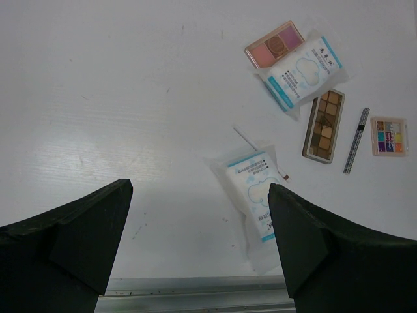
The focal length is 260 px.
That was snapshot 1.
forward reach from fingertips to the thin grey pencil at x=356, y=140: 23cm
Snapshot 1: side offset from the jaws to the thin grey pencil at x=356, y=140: 27cm to the right
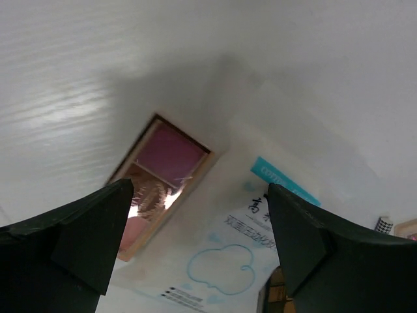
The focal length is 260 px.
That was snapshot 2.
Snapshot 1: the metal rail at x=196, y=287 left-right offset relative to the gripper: 1cm to the left
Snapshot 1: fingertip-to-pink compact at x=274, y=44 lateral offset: 11cm to the right
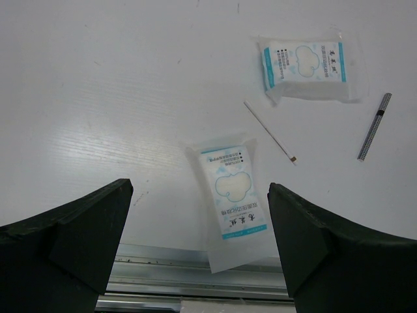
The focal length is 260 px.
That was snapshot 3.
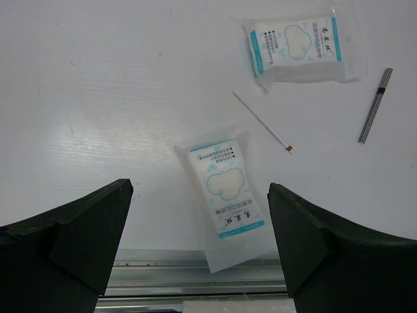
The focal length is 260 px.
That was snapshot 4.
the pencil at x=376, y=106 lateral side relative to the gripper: Right
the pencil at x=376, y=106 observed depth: 40cm
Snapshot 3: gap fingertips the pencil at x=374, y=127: 40cm
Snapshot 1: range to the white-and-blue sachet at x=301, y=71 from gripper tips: 33cm
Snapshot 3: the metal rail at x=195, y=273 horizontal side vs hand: Left
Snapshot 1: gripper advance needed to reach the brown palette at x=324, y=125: 24cm
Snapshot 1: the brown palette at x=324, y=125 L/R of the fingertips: Right
